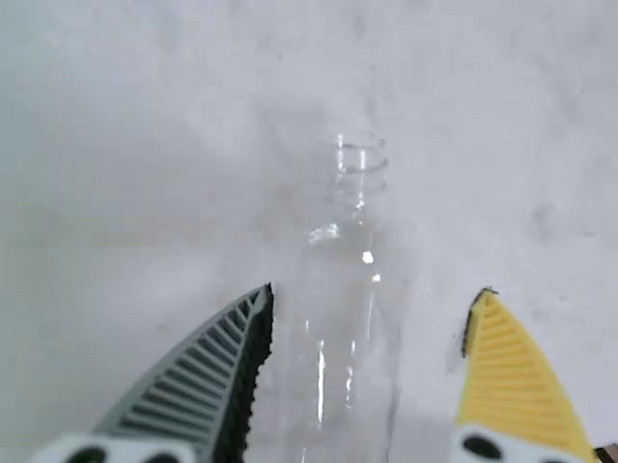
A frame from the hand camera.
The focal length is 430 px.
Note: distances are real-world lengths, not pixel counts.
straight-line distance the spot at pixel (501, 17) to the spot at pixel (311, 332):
11.8 cm.
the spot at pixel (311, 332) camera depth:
15.9 cm.
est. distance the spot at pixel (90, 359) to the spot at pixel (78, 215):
5.7 cm.
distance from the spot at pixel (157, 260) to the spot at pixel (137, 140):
4.2 cm.
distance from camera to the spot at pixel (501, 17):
12.9 cm.
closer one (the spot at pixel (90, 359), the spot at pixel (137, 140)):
The spot at pixel (137, 140).
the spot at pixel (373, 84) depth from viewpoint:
13.4 cm.
